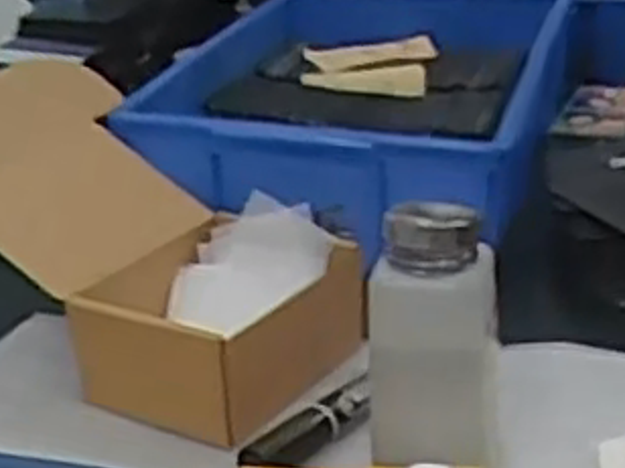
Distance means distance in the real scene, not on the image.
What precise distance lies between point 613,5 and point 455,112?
8.22 inches

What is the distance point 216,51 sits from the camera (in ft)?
3.031

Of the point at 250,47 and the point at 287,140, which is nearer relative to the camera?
the point at 287,140

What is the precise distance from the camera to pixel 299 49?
0.982 m

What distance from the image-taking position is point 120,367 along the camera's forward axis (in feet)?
2.027

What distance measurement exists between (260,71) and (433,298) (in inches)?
17.78

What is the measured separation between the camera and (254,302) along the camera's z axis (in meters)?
0.681

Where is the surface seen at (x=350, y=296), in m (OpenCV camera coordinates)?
(0.019, 0.033, 0.661)

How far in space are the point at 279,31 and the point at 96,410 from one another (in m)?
0.449

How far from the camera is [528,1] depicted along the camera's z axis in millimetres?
1043

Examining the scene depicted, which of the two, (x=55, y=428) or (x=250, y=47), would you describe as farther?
(x=250, y=47)

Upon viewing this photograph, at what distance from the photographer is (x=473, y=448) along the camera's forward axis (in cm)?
59.3

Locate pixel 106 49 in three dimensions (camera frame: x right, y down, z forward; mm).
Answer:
(-152, -137, 935)

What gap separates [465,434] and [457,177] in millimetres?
160

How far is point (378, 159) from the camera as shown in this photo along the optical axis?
70.8 cm

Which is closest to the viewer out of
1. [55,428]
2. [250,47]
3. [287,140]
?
[55,428]

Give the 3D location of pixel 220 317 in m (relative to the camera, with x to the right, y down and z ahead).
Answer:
(-0.050, 0.045, 0.680)

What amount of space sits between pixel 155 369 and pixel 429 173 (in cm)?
19.2

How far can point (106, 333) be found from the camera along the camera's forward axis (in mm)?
616

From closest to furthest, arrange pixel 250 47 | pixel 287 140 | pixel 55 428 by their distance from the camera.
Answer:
pixel 55 428, pixel 287 140, pixel 250 47

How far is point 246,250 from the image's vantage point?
69.4cm

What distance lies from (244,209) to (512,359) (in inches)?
6.85
